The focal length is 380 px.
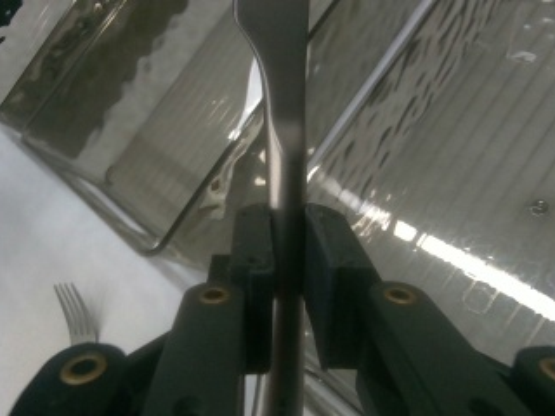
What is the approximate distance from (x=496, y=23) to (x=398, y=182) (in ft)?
0.378

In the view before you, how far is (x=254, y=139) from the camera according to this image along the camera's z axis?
0.604ft

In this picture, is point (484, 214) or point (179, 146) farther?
point (179, 146)

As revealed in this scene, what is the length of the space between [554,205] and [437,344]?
0.177 metres

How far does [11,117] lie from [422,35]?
279mm

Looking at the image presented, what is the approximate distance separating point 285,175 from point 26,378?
0.290m

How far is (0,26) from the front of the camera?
347 mm

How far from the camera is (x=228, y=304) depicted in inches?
2.59

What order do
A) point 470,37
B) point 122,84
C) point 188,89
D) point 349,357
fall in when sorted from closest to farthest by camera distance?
point 349,357 → point 470,37 → point 122,84 → point 188,89

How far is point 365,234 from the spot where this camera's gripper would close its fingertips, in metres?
0.117

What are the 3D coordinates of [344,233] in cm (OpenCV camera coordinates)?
(1.5, 0.6, 8.8)

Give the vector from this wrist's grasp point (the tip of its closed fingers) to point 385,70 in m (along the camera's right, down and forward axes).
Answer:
(0.044, -0.067, 0.050)

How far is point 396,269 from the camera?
0.207 meters

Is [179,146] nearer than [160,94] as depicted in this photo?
Yes

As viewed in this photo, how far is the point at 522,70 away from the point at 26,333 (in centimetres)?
38.2

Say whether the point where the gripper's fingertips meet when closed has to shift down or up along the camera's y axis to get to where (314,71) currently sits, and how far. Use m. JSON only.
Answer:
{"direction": "up", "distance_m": 0.079}

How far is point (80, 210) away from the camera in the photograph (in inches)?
11.96

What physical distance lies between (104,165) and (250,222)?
257 millimetres

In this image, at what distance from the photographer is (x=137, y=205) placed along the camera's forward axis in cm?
28.3

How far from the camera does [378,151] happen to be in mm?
203

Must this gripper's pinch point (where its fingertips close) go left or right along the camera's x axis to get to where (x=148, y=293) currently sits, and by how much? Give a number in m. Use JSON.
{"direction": "left", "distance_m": 0.091}

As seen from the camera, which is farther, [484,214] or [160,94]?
[160,94]

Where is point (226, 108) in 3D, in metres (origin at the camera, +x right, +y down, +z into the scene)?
(-0.039, -0.076, 0.284)

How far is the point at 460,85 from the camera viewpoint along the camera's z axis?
228mm

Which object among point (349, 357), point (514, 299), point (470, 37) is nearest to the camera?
point (349, 357)

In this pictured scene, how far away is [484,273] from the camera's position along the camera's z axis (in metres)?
0.193

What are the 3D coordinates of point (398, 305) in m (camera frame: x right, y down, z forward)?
(0.021, 0.017, 0.066)
